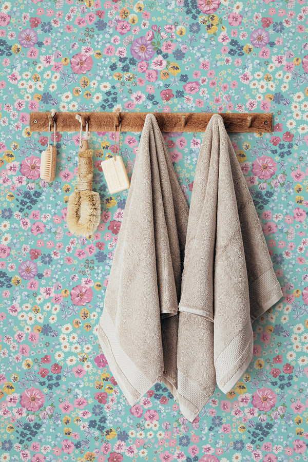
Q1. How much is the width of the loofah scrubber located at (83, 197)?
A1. 7.8 cm.

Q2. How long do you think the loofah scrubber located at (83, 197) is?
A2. 24.3 cm.

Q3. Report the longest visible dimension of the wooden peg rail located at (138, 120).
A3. 63.9 cm.

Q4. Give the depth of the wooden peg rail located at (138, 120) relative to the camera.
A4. 122.1 cm.

